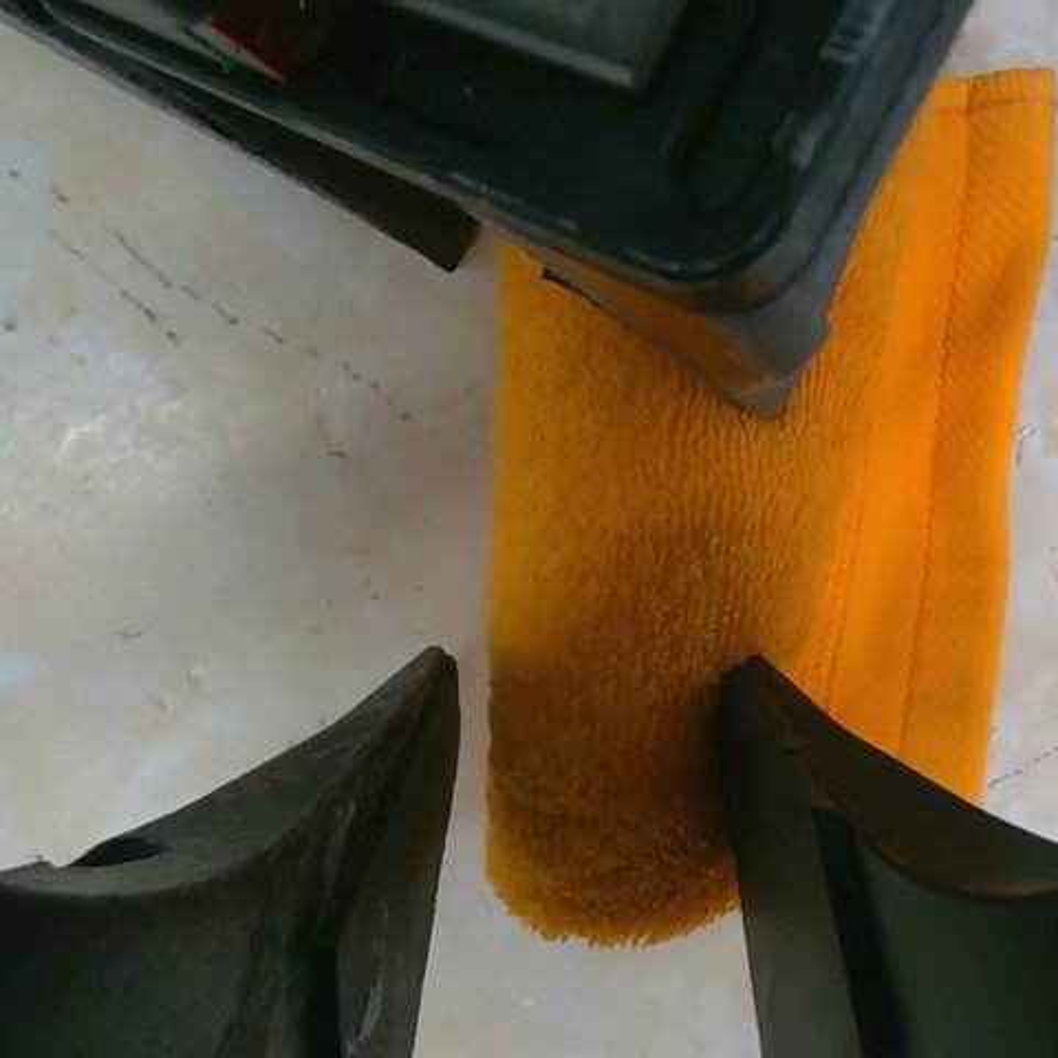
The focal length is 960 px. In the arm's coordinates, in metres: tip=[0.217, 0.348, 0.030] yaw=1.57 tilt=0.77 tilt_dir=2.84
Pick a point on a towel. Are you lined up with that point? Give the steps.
Towel: pixel (717, 538)
Going straight down, the gripper lands at: (592, 666)
Gap right in the picture ≈ 0.013 m
Gap up in the picture ≈ 0.022 m
Picture right, in the arm's axes = (cos(yaw), sin(yaw)) = (cos(1.57), sin(1.57)) = (0.001, 1.000)
Picture up, in the arm's axes = (-sin(yaw), cos(yaw)) = (-1.000, 0.001)
Move = gap right × picture right + gap up × picture up = 0.013 × (0.001, 1.000) + 0.022 × (-1.000, 0.001) = (-0.022, 0.013) m
New position = tip + move = (0.217, 0.348) + (-0.022, 0.013) = (0.195, 0.361) m
Length of the move = √((-0.022)² + 0.013²) = 0.026 m
Lined up (within 0.02 m)? 0.026 ≥ 0.02, so no
